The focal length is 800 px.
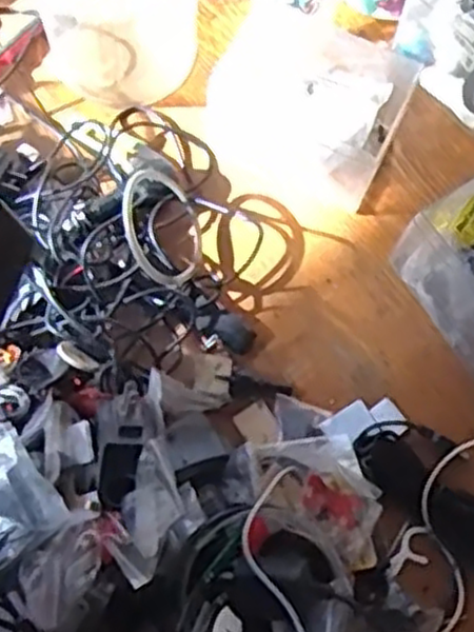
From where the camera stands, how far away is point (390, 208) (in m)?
0.64

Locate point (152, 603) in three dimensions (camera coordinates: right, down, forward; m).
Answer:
(-0.051, 0.168, 0.505)

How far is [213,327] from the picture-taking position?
59.4cm

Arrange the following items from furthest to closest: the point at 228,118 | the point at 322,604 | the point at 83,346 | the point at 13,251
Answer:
the point at 228,118 > the point at 83,346 > the point at 322,604 > the point at 13,251

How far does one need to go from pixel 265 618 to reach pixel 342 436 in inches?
5.24

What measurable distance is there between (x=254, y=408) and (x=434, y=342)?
14.3 cm

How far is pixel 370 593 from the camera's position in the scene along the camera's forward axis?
0.55 metres

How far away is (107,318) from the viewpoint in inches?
21.99

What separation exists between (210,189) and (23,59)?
0.629 ft

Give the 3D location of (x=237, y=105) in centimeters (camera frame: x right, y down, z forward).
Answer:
(0.0, -16.7, 62.0)

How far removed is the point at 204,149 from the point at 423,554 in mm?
339

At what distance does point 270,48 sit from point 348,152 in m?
0.10

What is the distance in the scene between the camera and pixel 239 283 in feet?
1.99

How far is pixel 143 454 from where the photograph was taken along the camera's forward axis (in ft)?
1.66

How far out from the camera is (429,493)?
1.813 ft

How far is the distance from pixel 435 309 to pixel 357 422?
10.1 cm

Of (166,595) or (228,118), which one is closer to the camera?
(166,595)

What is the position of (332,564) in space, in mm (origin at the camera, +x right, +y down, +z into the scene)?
(57, 148, 515)

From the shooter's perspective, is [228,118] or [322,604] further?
[228,118]

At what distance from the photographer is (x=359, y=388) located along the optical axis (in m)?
0.60

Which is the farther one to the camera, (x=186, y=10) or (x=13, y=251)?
(x=186, y=10)

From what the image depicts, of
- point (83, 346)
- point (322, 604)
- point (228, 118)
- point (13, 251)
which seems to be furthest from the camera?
point (228, 118)

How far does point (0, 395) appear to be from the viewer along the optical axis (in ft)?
1.79
